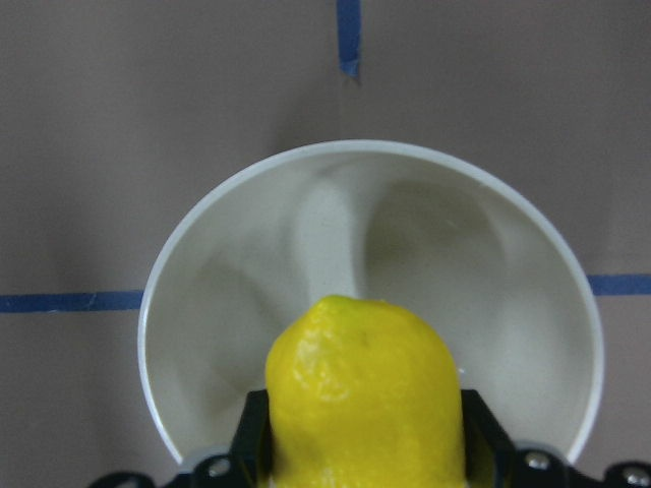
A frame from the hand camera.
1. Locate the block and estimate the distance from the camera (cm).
no block in this image
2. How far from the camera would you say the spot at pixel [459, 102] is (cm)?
19.8
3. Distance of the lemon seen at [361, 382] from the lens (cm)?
12.7
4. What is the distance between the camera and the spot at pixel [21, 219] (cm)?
23.4
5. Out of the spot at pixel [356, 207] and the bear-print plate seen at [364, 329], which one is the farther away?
bear-print plate not found
